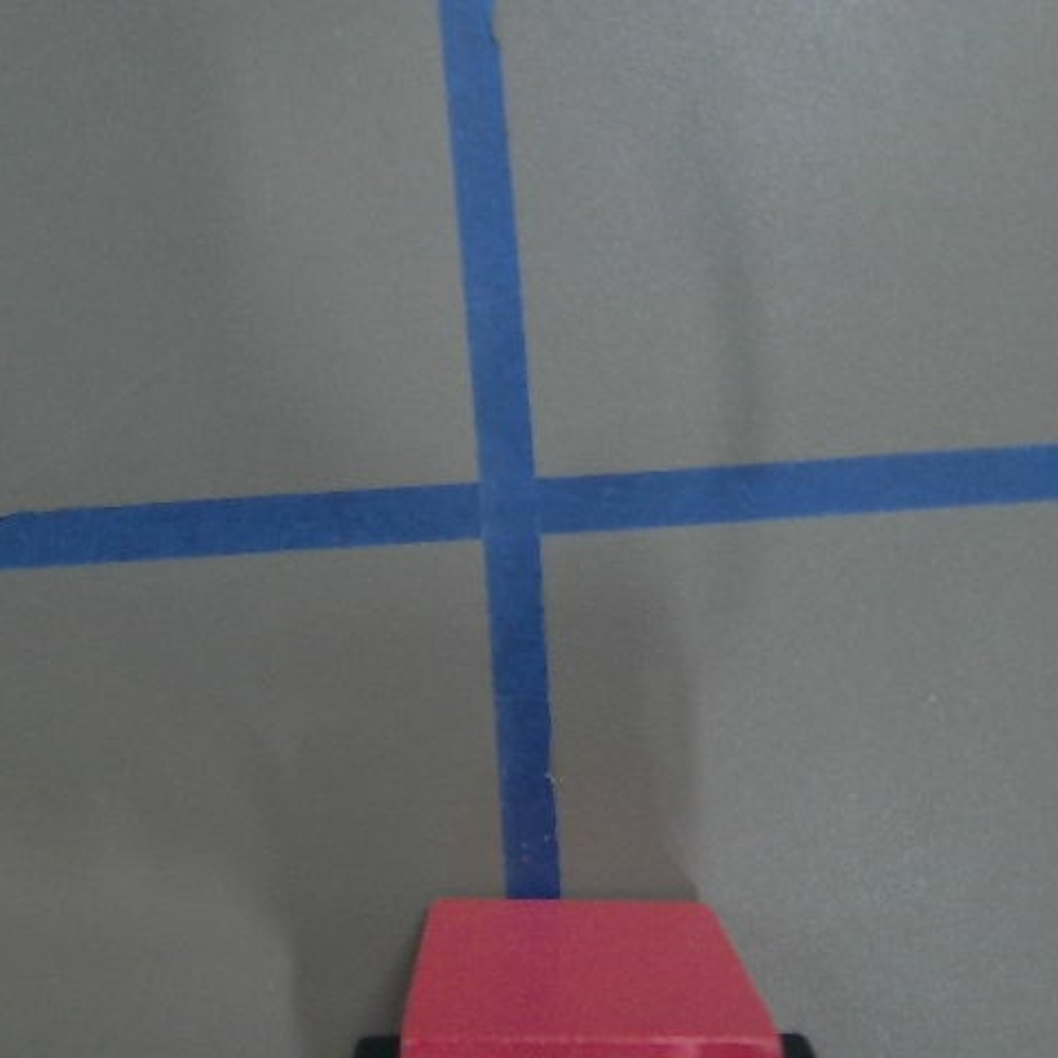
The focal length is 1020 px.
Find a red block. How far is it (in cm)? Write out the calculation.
Location: (591, 975)
Edges: (413, 978), (750, 978)
Apparent size = 750 - 413 = 337 px
Real size ≈ 5.1 cm
Depth = focal length * real size / apparent size = 1020 * 5.1 / 337 = 15.4 cm
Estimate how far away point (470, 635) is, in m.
0.184
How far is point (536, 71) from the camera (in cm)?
18.0
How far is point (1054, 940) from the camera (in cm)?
18.8
